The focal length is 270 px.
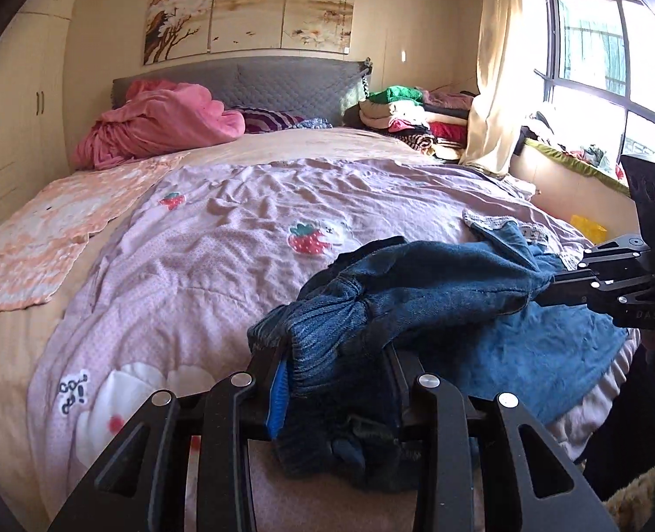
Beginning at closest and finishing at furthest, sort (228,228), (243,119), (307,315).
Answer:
1. (307,315)
2. (228,228)
3. (243,119)

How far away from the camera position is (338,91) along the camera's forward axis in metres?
1.815

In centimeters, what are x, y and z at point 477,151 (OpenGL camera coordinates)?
(105.1, 80.9, -156.6)

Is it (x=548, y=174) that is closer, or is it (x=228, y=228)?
(x=228, y=228)

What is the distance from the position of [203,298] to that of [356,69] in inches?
89.34

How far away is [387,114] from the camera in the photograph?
1628 millimetres

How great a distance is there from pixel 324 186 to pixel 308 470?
493 mm

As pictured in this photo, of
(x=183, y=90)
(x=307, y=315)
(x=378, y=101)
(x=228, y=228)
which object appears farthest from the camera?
(x=378, y=101)

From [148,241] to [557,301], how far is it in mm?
435

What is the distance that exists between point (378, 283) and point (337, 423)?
3.14 inches

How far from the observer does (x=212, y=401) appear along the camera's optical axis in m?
0.065

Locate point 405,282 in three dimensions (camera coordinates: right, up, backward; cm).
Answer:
(3.6, -0.8, -12.2)

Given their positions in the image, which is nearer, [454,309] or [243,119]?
[454,309]

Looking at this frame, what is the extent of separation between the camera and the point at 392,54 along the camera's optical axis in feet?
6.168

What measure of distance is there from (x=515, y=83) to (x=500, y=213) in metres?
1.734

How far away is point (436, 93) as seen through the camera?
1754 mm

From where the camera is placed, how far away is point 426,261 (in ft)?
0.396

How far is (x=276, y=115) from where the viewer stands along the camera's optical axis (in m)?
1.557

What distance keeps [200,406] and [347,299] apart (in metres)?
0.073

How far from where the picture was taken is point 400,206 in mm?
451

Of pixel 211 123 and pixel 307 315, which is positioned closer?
pixel 307 315

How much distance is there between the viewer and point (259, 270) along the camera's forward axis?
283mm

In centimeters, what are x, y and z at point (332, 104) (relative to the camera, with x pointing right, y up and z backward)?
(3.8, 127.3, -185.9)
